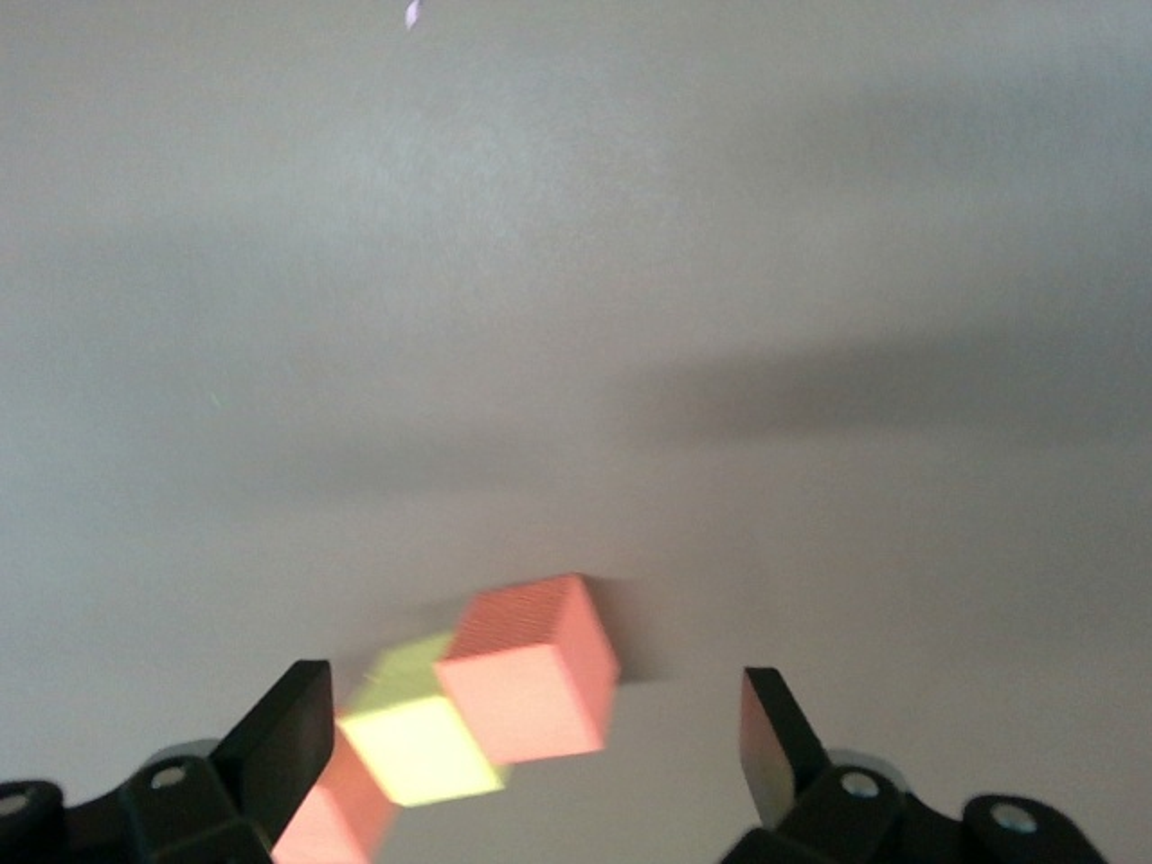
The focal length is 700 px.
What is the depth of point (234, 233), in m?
0.32
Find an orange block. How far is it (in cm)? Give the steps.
Position in the image: (530, 670)
Edge pixels: (510, 588), (546, 757)
Apparent size = sqrt((546 - 510)^2 + (757 - 588)^2) = 173 px
Real size ≈ 8.2 cm
Distance from the camera = focal length * real size / apparent size = 700 * 8.2 / 173 = 33.2 cm
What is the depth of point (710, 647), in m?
0.36
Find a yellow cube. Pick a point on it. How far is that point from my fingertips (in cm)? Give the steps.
Where the fingertips would meet: pixel (537, 703), depth ≈ 16.4 cm
Yellow cube: pixel (402, 724), depth ≈ 33.7 cm
Ahead = object depth - fingertip depth = 33.7 - 16.4 = 17.3 cm
Right of the fingertips ≈ -7.7 cm
Down from the fingertips ≈ 7.6 cm
Distance = sqrt(ahead^2 + right^2 + down^2) = sqrt(17.3^2 + (-7.7)^2 + 7.6^2) = 20.4 cm
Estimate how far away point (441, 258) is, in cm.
30.8
